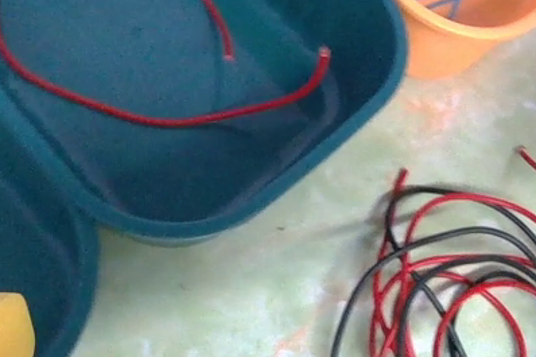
For the quickest grab of the dark teal plastic tray @ (103, 10), should the gripper parked at the left or right edge of the picture be used?
[a] right [b] left

[b]

Hit the dark teal plastic tray @ (103, 10) from its right side, as seen in the image: would it move toward the picture's middle?
[a] no [b] yes

[a]

